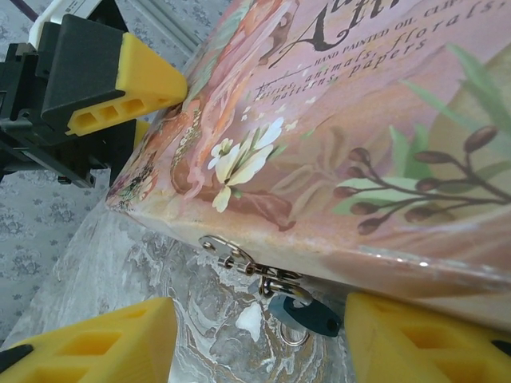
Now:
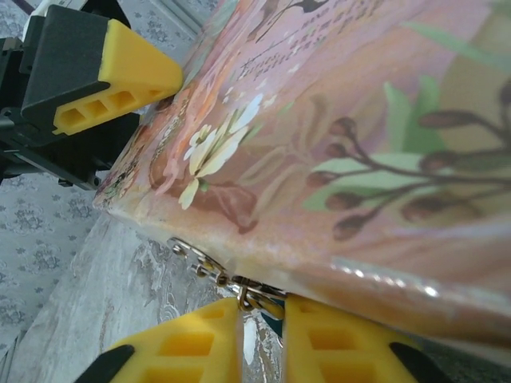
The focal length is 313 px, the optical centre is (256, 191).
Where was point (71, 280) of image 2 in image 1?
[55, 284]
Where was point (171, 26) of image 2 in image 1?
[156, 34]
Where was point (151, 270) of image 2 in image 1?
[147, 267]
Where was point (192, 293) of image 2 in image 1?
[194, 285]
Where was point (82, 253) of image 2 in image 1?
[66, 257]
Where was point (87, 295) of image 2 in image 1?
[76, 297]
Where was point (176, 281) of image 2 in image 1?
[176, 275]
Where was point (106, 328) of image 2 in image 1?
hidden
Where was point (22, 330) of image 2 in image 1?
out of view
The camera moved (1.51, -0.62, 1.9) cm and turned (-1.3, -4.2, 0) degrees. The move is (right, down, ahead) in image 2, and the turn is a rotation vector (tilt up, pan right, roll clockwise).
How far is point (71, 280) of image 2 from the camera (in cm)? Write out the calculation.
In image 1: (55, 284)
Lens distortion: small
Without the rotation = (55, 284) rotated by (1.3, 4.2, 0) degrees = (87, 273)
Disparity in x = 87 - 71 = 16 px
Pixels from centre = 87 - 256 = -169 px
Depth = (focal length × move right - pixels from centre × move ahead) / disparity = (313 × 1.51 - (-169) × 1.9) / 16 = (472.63 - (-321.1)) / 16 = 793.73 / 16 = 49.6 cm
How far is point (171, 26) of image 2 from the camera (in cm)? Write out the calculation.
In image 1: (156, 34)
Lens distortion: small
Without the rotation = (156, 34) rotated by (1.3, 4.2, 0) degrees = (180, 28)
Disparity in x = 180 - 171 = 9 px, too small to triangulate
Depth ≈ 68.0 cm
